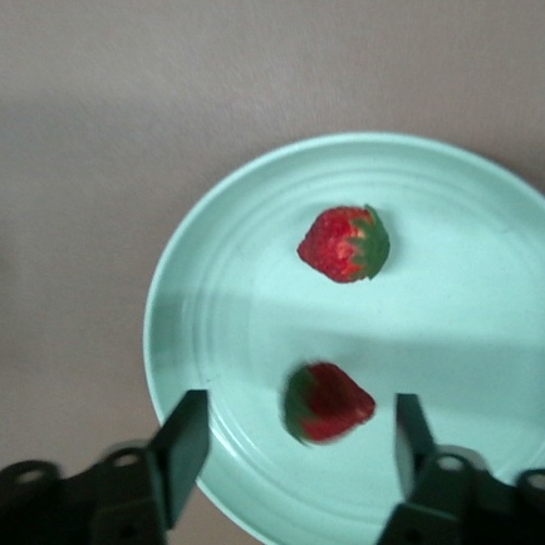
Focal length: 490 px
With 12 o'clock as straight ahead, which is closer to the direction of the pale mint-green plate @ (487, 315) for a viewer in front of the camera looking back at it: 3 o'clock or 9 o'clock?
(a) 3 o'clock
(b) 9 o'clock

b

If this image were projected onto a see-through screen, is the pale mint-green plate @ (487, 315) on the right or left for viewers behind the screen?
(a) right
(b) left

b

